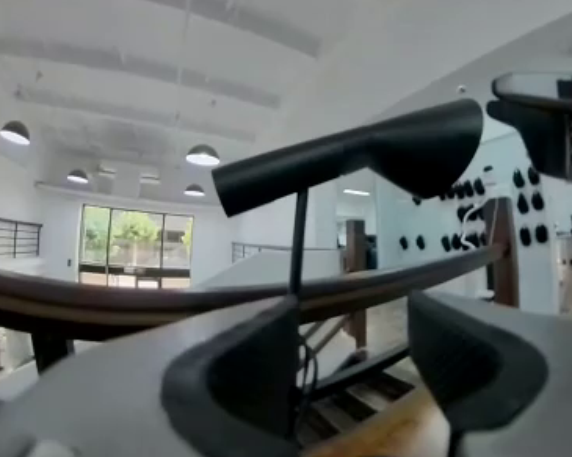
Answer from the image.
By my estimate, the thin stem near <298, 237> is 0.2 m from the camera.
The range from the camera to the surface at <279, 25> is 2.5 m.
Compared with the surface at <533, 262>, the surface at <287, 127> is farther from the lens by 1.9 m.
The distance between the lens and the surface at <322, 82> is 2.9 m.
The offset in depth of the surface at <181, 212> relative to the surface at <328, 202> is 3.3 m.
Measured point to point, the surface at <279, 25> and the surface at <322, 82> are 1.0 m apart.
distance from the thin stem near <298, 237> to the surface at <181, 212> is roughly 7.2 m
The z-distance from the camera to the surface at <171, 257> is 6.9 m.
